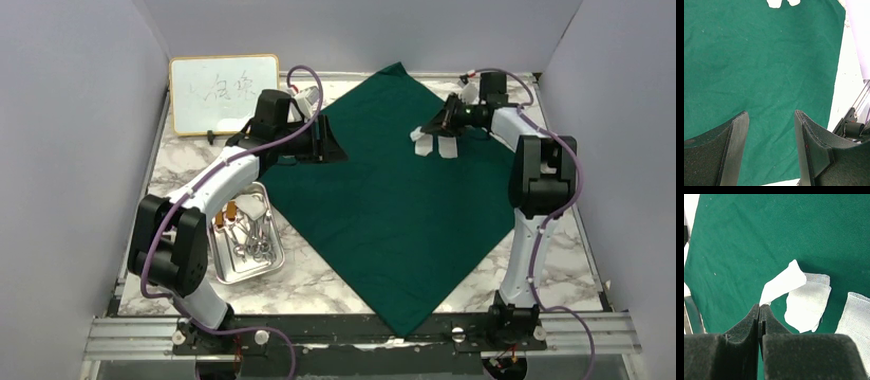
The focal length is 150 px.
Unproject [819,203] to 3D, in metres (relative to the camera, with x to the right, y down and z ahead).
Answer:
(0.039, -0.075, 0.140)

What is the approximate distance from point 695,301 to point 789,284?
0.456m

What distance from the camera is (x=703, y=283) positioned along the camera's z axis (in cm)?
42.0

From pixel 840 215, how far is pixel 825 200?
0.066 ft

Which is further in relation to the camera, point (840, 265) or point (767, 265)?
point (767, 265)

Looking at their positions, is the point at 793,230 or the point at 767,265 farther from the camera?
the point at 767,265

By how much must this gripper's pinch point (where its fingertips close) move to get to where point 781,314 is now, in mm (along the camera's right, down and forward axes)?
(22, 18, 61)

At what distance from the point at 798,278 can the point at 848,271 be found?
0.146 feet

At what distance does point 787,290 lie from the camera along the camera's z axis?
155 millimetres

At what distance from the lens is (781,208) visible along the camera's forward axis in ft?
0.563

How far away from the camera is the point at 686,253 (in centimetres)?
49.9

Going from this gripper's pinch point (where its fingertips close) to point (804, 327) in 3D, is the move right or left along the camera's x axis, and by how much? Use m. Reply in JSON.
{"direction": "right", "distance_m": 0.048}

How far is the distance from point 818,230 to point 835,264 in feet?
0.119

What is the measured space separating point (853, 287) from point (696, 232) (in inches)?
14.15

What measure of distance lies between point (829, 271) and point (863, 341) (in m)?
0.070

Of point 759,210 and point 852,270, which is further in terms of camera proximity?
point 759,210

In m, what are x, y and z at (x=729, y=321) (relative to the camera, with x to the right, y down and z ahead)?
(-0.109, 0.081, 0.347)

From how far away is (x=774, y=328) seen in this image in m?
0.084

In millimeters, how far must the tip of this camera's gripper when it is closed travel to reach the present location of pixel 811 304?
57

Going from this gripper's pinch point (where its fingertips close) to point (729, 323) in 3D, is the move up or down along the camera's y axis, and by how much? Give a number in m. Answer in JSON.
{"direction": "down", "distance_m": 0.065}

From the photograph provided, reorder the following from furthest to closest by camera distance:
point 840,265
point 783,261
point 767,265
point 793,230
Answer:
1. point 767,265
2. point 783,261
3. point 793,230
4. point 840,265

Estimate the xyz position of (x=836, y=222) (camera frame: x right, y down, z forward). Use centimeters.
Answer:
(5.1, -5.5, 13.3)

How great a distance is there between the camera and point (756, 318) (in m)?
0.101

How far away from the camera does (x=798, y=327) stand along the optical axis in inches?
7.43

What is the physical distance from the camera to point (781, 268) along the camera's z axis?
0.630 ft

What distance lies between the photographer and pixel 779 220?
17.8cm

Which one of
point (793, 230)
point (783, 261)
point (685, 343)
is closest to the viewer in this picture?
point (685, 343)
